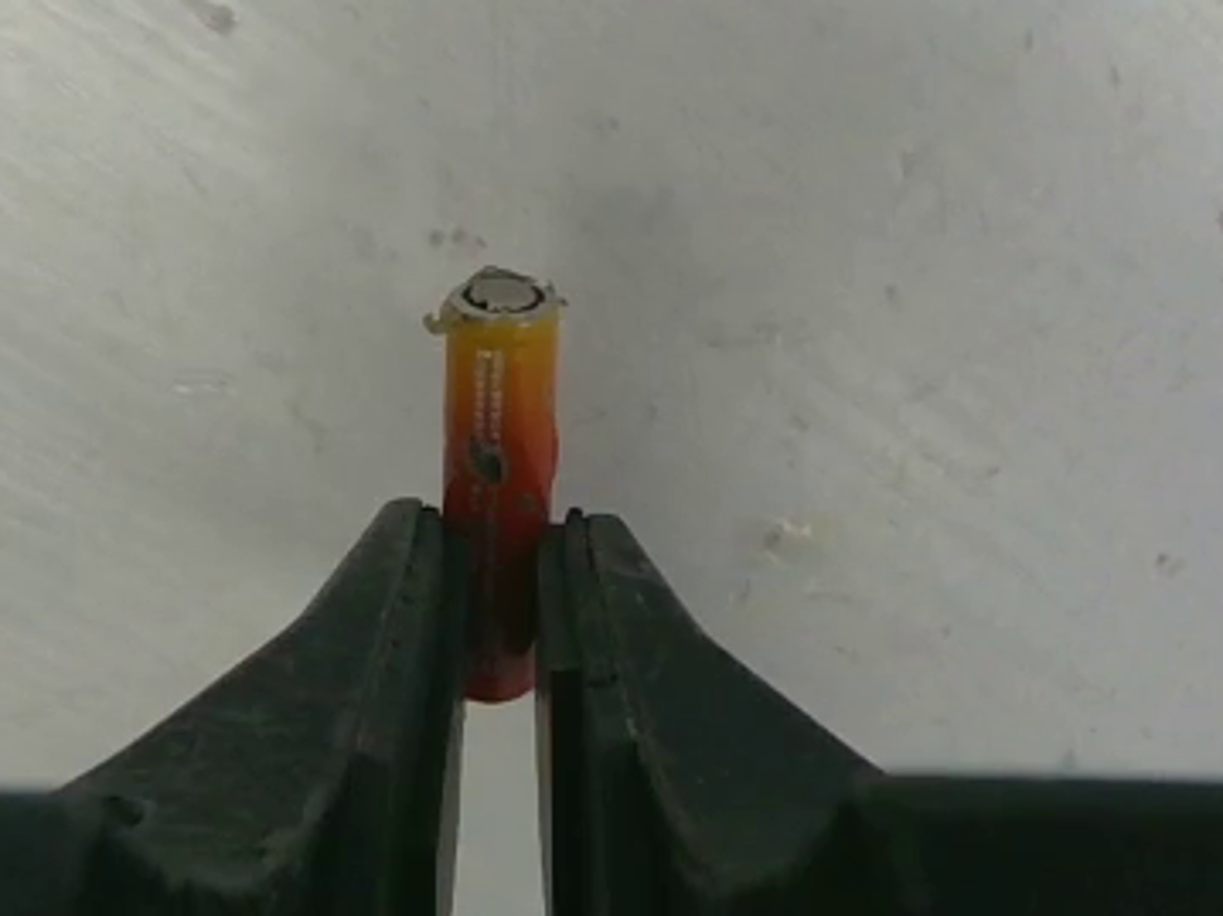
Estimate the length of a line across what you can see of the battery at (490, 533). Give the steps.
Real size ≈ 4.2 cm
Opposite edges: (487, 699), (496, 270)
Size in the image = √((496 − 487)² + (699 − 270)²) = 429 px
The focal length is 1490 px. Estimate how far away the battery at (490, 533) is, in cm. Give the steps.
Depth = focal length × real size ÷ size in the image = 1490 × 4.2 ÷ 429 = 14.6 cm
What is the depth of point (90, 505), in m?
0.176
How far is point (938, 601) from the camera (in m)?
0.186
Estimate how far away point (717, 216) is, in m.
0.163
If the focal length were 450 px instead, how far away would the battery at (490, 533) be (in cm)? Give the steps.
Depth = focal length × real size ÷ size in the image = 450 × 4.2 ÷ 429 = 4.4 cm
